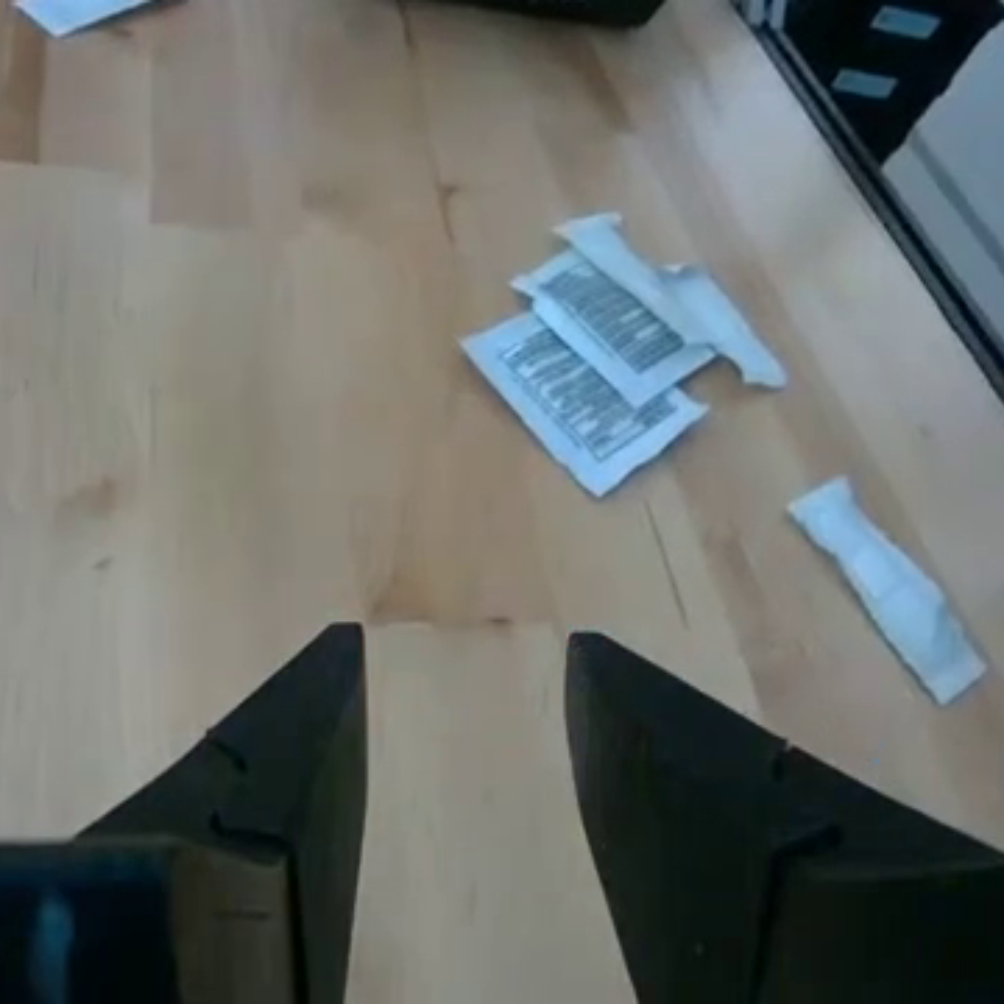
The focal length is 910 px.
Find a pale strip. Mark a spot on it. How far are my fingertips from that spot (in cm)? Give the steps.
Where the fingertips would meet: at (479, 668), depth ~ 11.0 cm
Pale strip: at (882, 581), depth ~ 23.4 cm
Ahead = object depth - fingertip depth = 23.4 - 11.0 = 12.4 cm
Right of the fingertips ~ 11.7 cm
Down from the fingertips ~ -0.1 cm
Distance = sqrt(ahead**2 + right**2 + down**2) = sqrt(12.4**2 + 11.7**2 + (-0.1)**2) = 17.0 cm
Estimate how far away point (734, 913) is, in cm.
6.6
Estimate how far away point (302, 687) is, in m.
0.087
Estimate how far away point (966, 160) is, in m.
2.234
